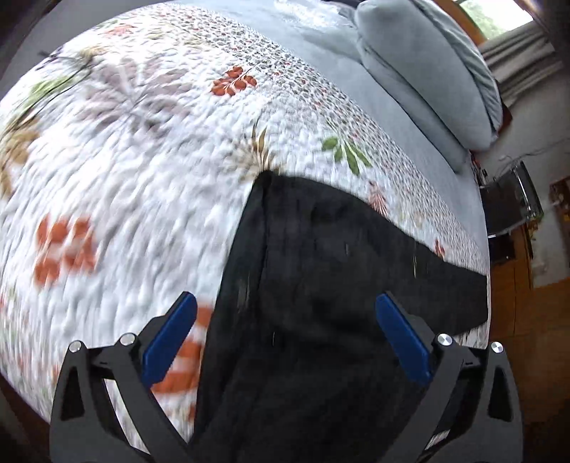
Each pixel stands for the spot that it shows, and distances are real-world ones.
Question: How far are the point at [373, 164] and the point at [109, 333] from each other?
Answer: 497 millimetres

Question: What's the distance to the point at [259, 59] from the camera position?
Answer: 320 millimetres

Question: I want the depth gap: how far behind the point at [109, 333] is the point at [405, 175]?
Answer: 361 millimetres

